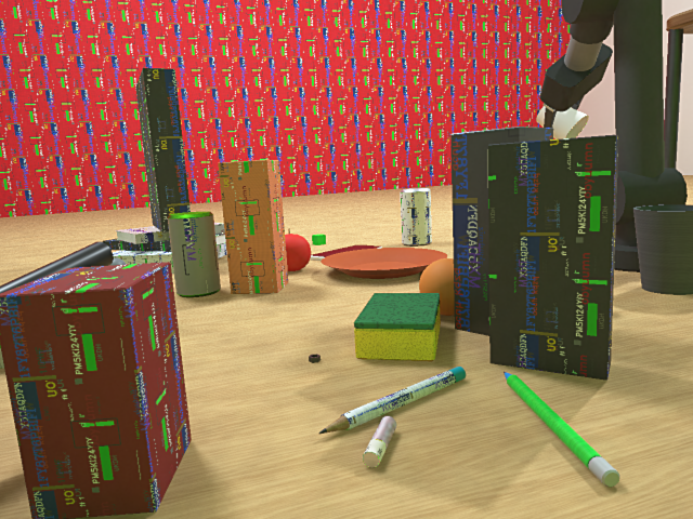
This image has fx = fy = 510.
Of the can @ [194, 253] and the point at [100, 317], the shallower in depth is the point at [100, 317].
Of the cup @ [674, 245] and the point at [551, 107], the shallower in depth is the cup @ [674, 245].
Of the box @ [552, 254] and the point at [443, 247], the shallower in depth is the box @ [552, 254].
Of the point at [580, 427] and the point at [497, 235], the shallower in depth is the point at [580, 427].
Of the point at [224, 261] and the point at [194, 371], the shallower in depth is the point at [194, 371].
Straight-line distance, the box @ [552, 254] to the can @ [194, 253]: 505 mm.
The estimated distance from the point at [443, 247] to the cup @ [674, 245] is 505 mm.
